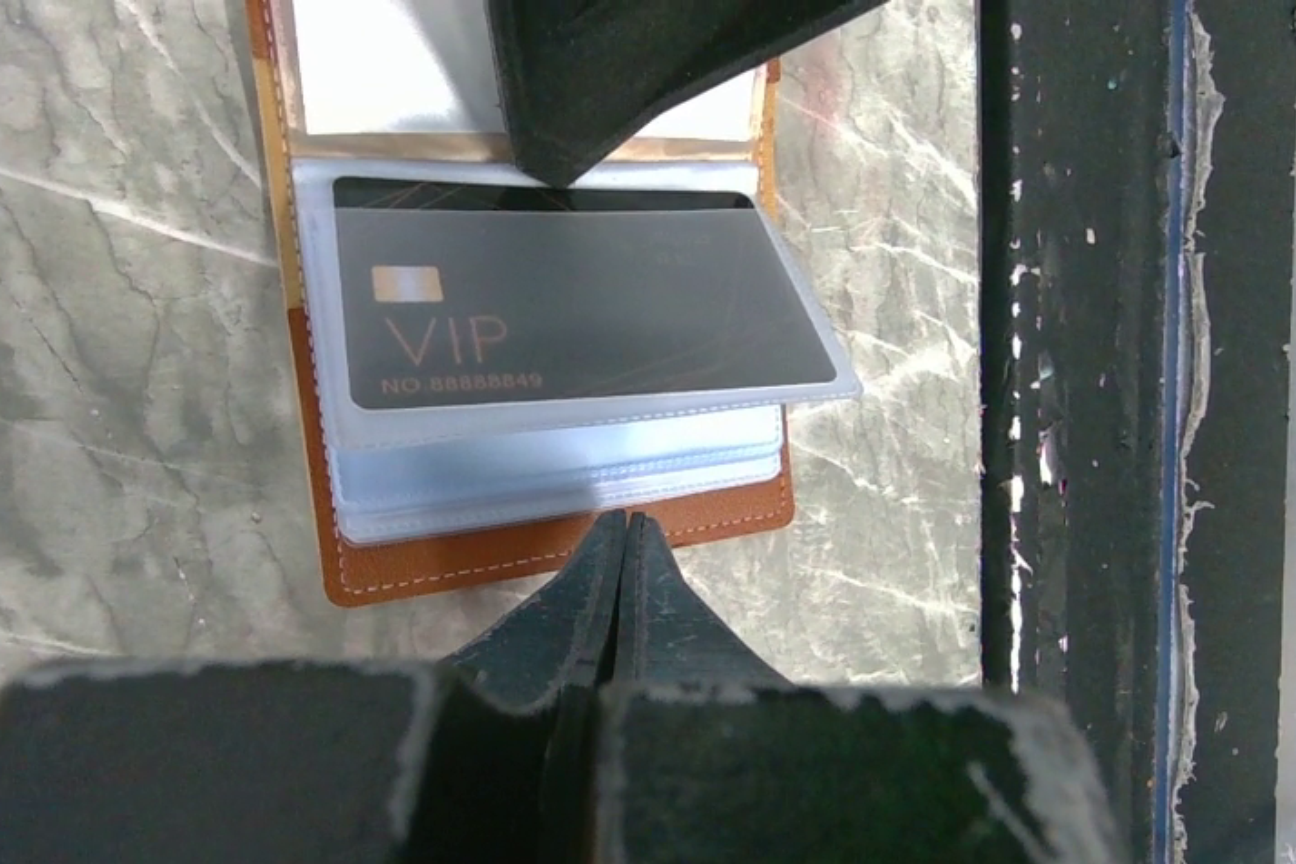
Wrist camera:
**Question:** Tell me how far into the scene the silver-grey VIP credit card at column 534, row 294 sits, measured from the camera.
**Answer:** 139 mm

